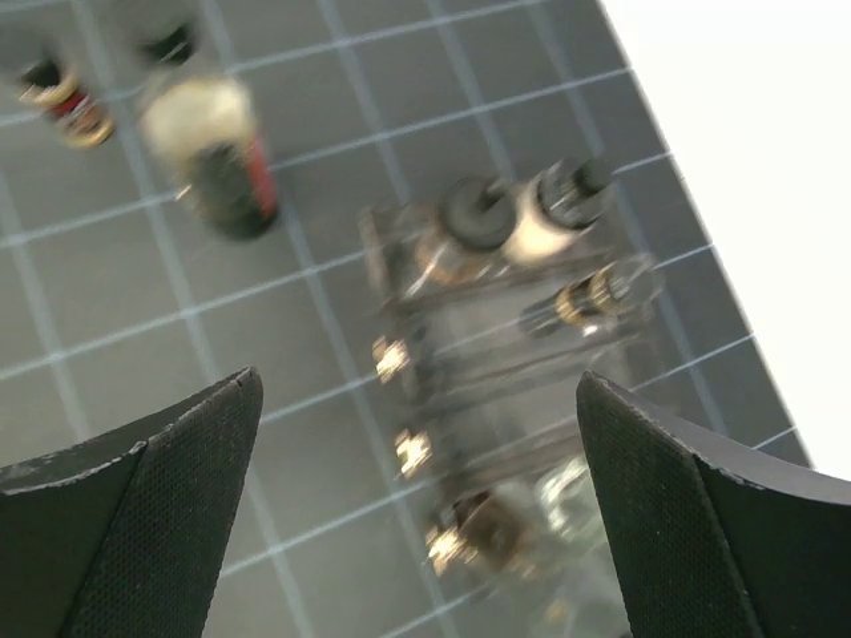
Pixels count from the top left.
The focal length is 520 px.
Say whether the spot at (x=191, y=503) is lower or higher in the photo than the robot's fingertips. lower
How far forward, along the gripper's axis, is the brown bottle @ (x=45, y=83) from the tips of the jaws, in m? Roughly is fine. 0.28
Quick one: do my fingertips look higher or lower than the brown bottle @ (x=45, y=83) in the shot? lower
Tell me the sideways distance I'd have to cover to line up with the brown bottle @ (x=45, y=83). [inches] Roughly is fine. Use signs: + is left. 11
